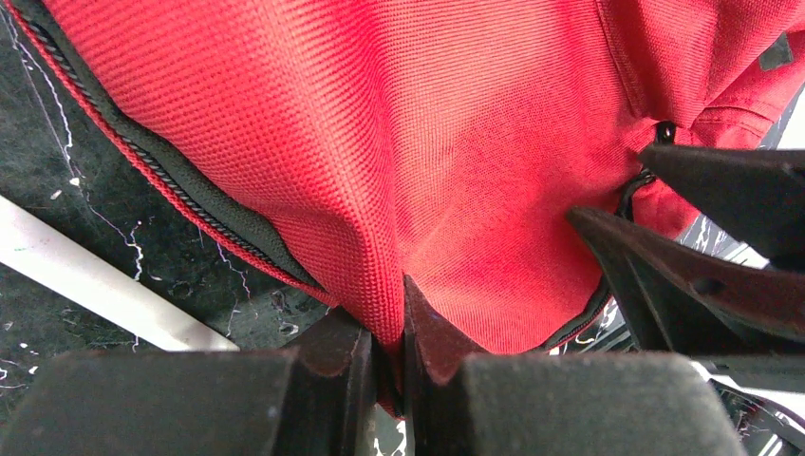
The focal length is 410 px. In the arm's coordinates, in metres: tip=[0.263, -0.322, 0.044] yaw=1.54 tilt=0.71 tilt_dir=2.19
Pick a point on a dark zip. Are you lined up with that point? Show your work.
Dark zip: at (43, 37)
Going straight down, the gripper lands at: (383, 276)
Gap right in the image ≈ -0.077 m
Gap up in the image ≈ 0.082 m
Image right, in the arm's axes = (cos(yaw), sin(yaw)) = (cos(1.54), sin(1.54)) = (0.031, 1.000)
Image up, in the arm's axes = (-sin(yaw), cos(yaw)) = (-1.000, 0.031)
Move = gap right × image right + gap up × image up = -0.077 × (0.031, 1.000) + 0.082 × (-1.000, 0.031) = (-0.084, -0.074) m
Goal = tip + move = (0.263, -0.322) + (-0.084, -0.074) = (0.179, -0.396) m
Distance to move = √((-0.084)² + (-0.074)²) = 0.112 m
Lined up (within 0.02 m)? 0.112 ≥ 0.02, so no
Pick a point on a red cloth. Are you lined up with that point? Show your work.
Red cloth: at (409, 125)
Going straight down, the gripper lands at: (383, 276)
Gap right in the image ≈ 0.011 m
Gap up in the image ≈ 0.053 m
Image right, in the arm's axes = (cos(yaw), sin(yaw)) = (cos(1.54), sin(1.54)) = (0.031, 1.000)
Image up, in the arm's axes = (-sin(yaw), cos(yaw)) = (-1.000, 0.031)
Move = gap right × image right + gap up × image up = 0.011 × (0.031, 1.000) + 0.053 × (-1.000, 0.031) = (-0.053, 0.013) m
Goal = tip + move = (0.263, -0.322) + (-0.053, 0.013) = (0.210, -0.309) m
Distance to move = √((-0.053)² + 0.013²) = 0.055 m
Lined up (within 0.02 m)? 0.055 ≥ 0.02, so no
